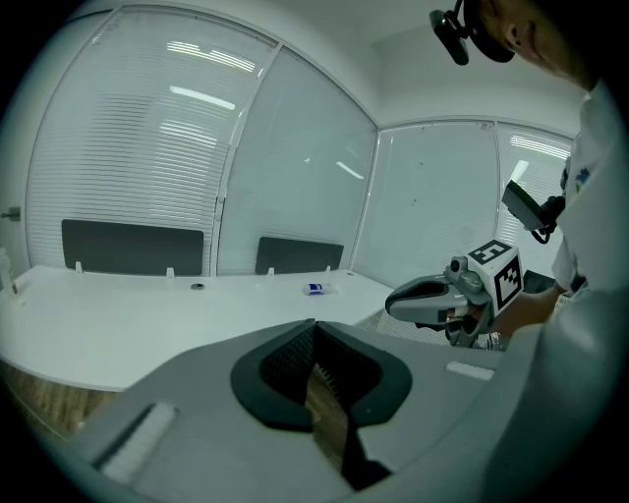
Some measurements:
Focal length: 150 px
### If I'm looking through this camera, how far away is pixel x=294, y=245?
1.011 metres

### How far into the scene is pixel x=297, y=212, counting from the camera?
1.007 metres

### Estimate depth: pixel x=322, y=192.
1.100 metres

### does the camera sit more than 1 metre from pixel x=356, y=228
Yep

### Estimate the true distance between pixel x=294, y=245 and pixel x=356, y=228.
0.764 metres

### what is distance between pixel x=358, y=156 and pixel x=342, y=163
0.253 metres

